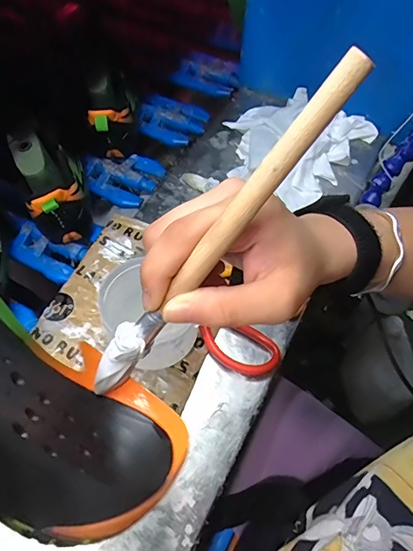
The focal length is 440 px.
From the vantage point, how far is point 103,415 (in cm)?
22.8

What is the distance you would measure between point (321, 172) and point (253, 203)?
1.530ft

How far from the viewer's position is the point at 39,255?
56.3cm

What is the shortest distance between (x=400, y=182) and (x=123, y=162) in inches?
17.85

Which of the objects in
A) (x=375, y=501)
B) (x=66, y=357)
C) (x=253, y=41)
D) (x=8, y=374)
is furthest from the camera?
(x=253, y=41)

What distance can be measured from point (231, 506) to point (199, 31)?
0.849 meters

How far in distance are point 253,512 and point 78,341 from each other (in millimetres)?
254

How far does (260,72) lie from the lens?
0.692m

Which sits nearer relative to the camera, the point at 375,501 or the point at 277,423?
the point at 375,501

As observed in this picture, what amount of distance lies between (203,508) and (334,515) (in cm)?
16.1

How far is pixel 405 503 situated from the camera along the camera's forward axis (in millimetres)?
217

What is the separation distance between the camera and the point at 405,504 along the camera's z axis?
0.711ft

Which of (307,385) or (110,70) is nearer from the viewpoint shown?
(110,70)

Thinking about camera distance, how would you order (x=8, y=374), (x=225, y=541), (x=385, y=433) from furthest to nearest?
(x=385, y=433), (x=225, y=541), (x=8, y=374)

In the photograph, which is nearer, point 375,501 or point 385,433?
point 375,501

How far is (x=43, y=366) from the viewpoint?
21.6 centimetres

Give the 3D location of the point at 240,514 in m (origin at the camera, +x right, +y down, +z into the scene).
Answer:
(0.037, 0.259, 0.472)

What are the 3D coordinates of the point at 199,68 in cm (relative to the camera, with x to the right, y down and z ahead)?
(-1.3, -36.8, 77.6)

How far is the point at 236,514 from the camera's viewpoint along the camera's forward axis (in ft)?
1.580

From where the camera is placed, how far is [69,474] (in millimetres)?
178

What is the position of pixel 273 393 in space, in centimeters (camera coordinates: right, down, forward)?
(8.9, 15.7, 57.7)

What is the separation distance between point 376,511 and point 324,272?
127 mm

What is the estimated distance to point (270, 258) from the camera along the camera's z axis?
0.202m
